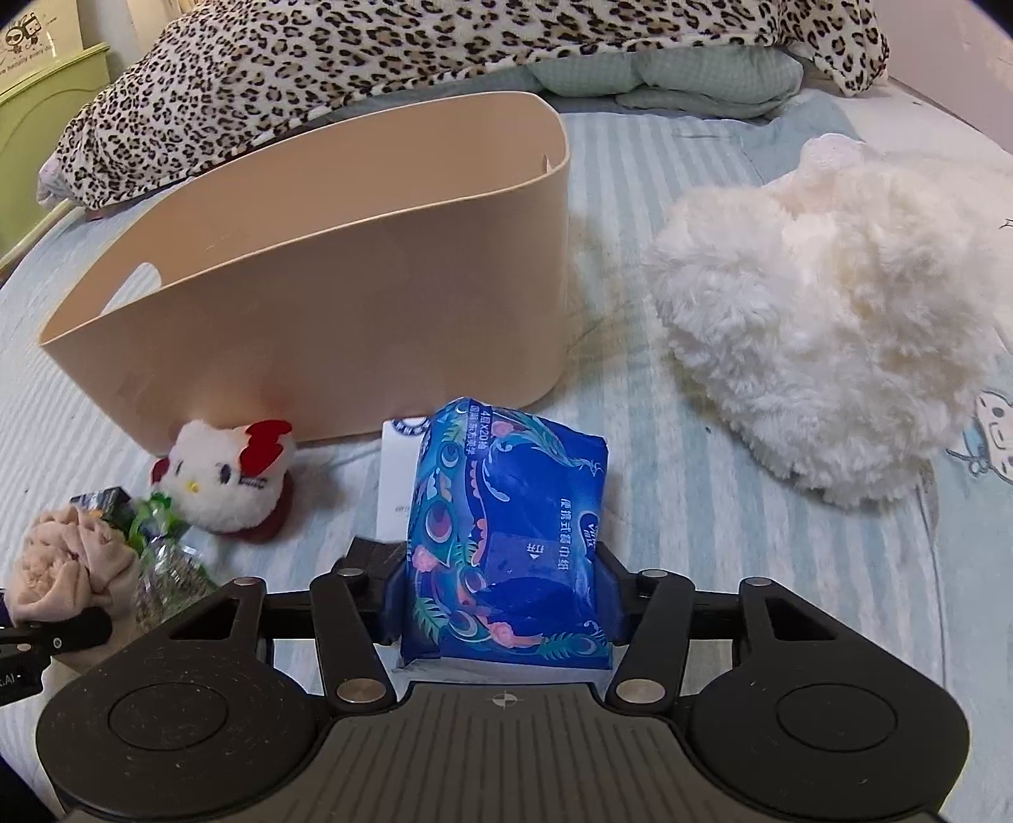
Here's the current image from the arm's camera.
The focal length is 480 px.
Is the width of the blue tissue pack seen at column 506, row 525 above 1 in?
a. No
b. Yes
b
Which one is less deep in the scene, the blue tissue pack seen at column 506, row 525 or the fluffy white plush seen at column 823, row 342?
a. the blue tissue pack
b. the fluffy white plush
a
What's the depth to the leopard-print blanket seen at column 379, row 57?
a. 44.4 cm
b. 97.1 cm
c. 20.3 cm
a
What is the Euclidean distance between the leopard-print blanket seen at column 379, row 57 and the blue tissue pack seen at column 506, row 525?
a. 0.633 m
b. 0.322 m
a
